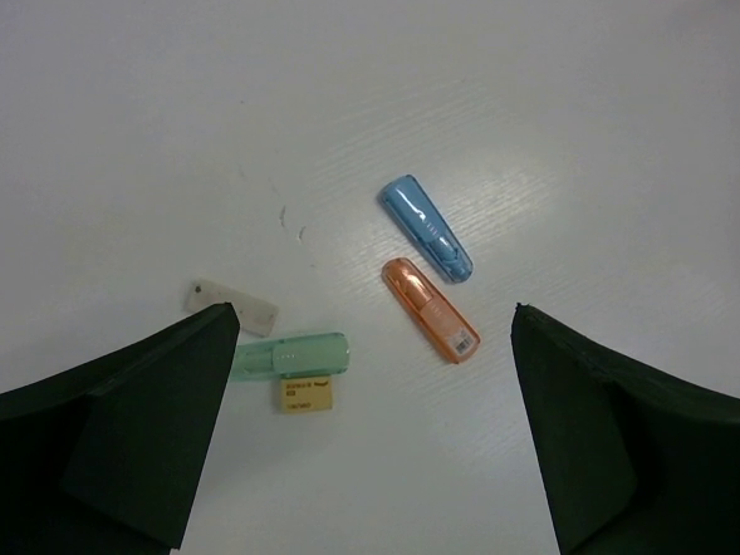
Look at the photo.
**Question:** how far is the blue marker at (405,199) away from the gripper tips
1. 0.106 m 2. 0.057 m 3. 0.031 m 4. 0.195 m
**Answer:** 4.

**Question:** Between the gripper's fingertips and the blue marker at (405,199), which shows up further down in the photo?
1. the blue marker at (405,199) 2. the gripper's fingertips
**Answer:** 2.

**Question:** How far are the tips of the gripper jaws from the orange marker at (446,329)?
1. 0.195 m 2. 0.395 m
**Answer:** 1.

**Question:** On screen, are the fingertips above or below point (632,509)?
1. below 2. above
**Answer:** 2.

